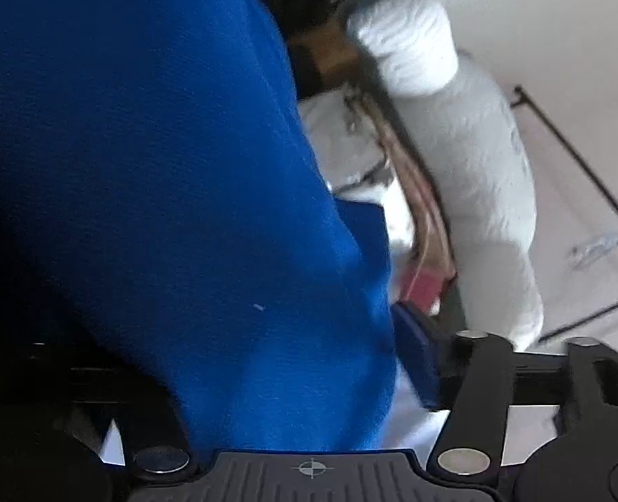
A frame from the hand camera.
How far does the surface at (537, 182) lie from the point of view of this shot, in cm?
162.4 centimeters
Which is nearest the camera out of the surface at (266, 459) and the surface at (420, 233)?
the surface at (266, 459)
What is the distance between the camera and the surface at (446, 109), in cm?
101.3 centimeters
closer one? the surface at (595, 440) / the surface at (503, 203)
the surface at (595, 440)
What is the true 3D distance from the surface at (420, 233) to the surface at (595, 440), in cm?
96.5 centimeters
